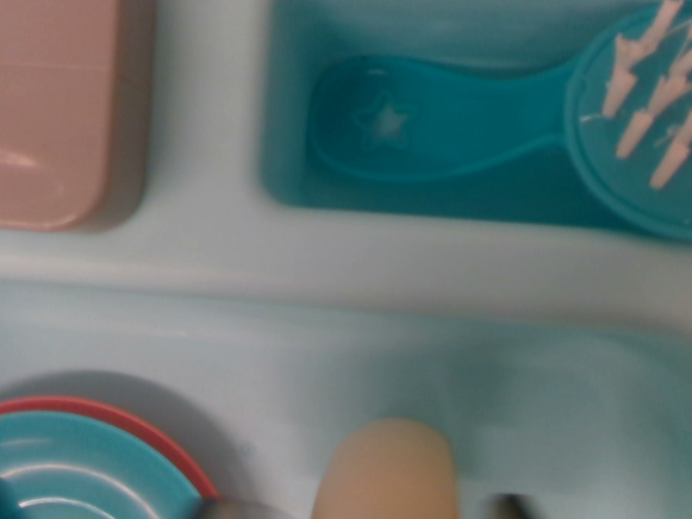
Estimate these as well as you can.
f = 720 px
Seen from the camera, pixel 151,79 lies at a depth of 12 cm.
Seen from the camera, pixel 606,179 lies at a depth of 11 cm.
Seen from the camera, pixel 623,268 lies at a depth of 12 cm.
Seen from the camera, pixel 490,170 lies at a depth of 14 cm.
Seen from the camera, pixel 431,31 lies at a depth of 14 cm.
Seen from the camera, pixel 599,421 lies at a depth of 18 cm.
